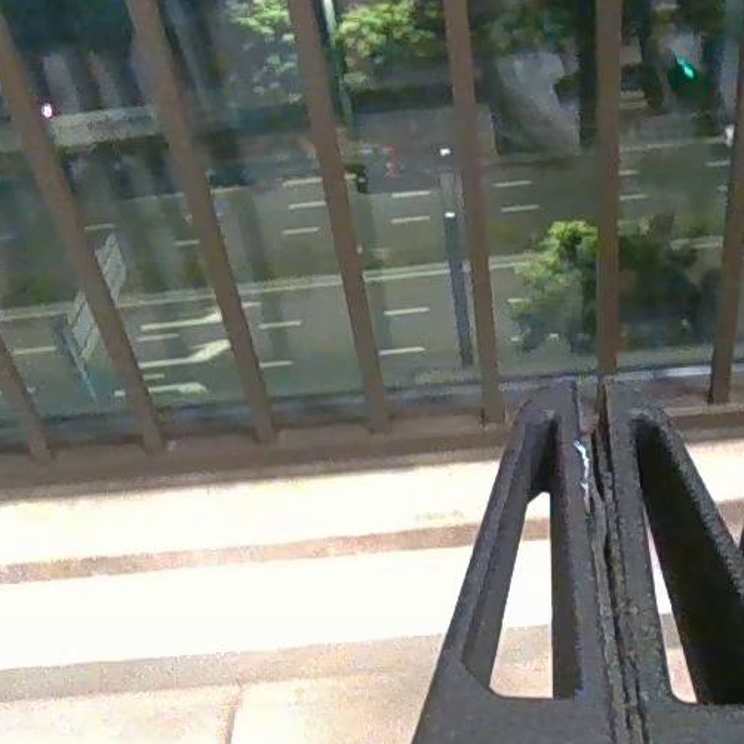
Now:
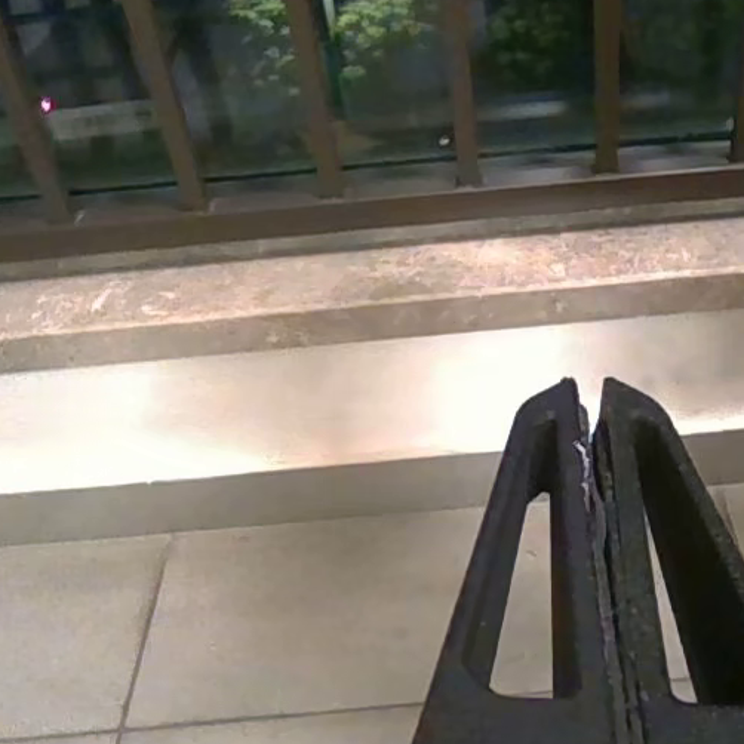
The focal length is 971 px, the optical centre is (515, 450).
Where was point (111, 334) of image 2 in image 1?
[200, 549]
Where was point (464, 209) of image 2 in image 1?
[489, 436]
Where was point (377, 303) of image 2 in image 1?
[421, 524]
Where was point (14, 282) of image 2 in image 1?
[113, 493]
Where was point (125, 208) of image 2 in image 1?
[207, 435]
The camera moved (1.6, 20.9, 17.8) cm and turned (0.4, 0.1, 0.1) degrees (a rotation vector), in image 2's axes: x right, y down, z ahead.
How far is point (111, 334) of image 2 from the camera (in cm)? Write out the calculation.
Same point in image 1: (200, 549)
Lens distortion: small
Corrected for the turn = (200, 549) rotated by (-0.4, -0.1, -0.1) degrees = (198, 556)
Shift in y = 556 − 334 = 222 px
Pixels from centre = 556 − 450 = 106 px
Depth = (focal length × move down − pixels from centre × move ahead) ÷ shift = (971 × 20.9 − 106 × 17.8) ÷ 222 = (20293.9 − 1886.8) ÷ 222 = 18407.1 ÷ 222 = 82.9 cm
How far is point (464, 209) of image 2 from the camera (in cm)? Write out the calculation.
Same point in image 1: (489, 436)
Lens distortion: small
Corrected for the turn = (489, 436) rotated by (-0.4, -0.1, -0.1) degrees = (487, 443)
Shift in y = 443 − 209 = 234 px
Pixels from centre = 443 − 450 = -7 px
Depth = (focal length × move down − pixels from centre × move ahead) ÷ shift = (971 × 20.9 − (-7) × 17.8) ÷ 234 = (20293.9 − (-124.6)) ÷ 234 = 20418.5 ÷ 234 = 87.3 cm
